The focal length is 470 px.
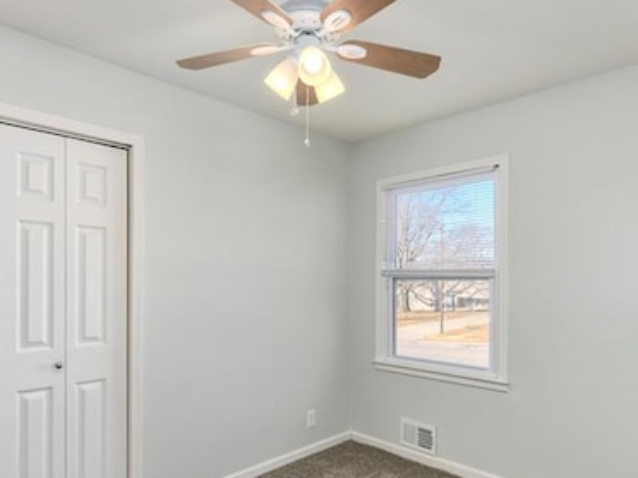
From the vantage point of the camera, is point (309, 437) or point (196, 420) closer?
point (196, 420)

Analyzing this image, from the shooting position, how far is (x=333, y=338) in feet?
12.3

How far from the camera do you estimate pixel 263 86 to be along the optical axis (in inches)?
114

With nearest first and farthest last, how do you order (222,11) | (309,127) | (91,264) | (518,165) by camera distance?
(222,11), (91,264), (518,165), (309,127)

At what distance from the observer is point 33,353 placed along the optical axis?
2.28m

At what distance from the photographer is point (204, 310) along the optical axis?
291 centimetres

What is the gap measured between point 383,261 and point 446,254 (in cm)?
54

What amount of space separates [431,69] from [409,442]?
8.67 feet

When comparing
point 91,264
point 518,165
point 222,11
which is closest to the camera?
point 222,11

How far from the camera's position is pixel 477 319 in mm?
3181

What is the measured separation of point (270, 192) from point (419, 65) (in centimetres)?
170

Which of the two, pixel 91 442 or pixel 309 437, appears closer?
pixel 91 442

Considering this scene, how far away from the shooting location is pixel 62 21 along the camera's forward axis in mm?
2212

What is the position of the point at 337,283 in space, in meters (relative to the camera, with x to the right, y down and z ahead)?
(0.15, 0.37, 3.82)

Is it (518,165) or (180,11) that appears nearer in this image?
(180,11)

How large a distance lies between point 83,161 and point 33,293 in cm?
71

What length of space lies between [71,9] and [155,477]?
237 centimetres

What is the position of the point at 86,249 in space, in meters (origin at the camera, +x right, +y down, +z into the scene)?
(-1.21, 0.06, 2.49)

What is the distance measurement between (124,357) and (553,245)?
2548mm

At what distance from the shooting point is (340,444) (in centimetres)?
364

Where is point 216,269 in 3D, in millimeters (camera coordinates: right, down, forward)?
(-642, 205, 2994)

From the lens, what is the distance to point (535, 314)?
2.84 meters

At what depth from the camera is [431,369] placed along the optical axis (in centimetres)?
330
